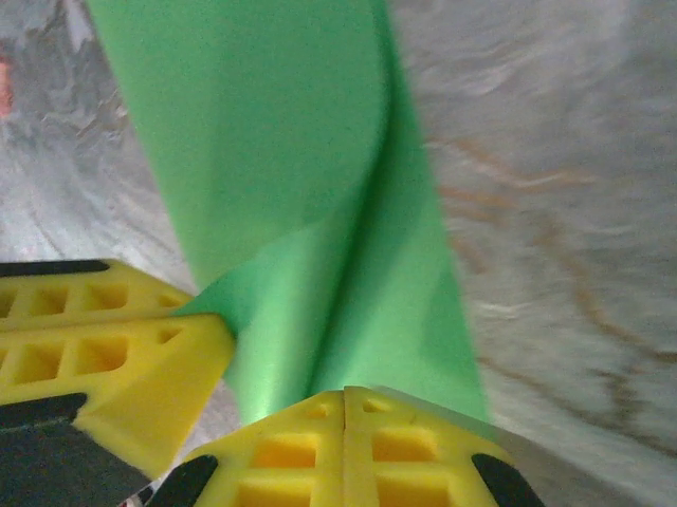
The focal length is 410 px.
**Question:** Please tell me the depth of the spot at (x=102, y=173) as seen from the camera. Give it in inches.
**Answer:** 7.0 inches

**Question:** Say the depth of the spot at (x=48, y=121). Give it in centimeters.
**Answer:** 20.9 centimeters

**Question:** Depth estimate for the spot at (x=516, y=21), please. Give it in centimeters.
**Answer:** 5.4 centimeters

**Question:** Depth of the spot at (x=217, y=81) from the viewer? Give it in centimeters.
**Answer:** 10.0 centimeters

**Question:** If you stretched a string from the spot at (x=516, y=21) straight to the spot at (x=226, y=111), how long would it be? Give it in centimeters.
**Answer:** 7.0 centimeters

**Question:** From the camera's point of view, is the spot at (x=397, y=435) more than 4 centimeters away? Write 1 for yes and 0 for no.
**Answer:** 1

